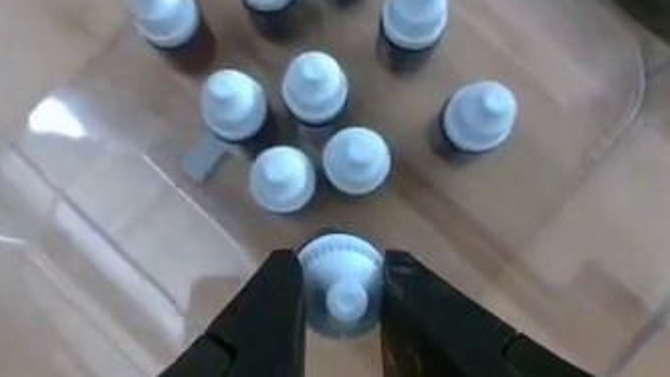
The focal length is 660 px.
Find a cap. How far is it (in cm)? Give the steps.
Position in the image: (356, 156)
Opposite edges: (323, 161), (390, 161)
Size in pixels = 390 − 323 = 67 px
True size ≈ 1.7 cm
Depth = focal length × true size / size in pixels = 660 × 1.7 / 67 = 16.7 cm
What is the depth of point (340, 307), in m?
0.11
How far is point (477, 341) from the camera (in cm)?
7.2
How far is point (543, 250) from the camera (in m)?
0.20
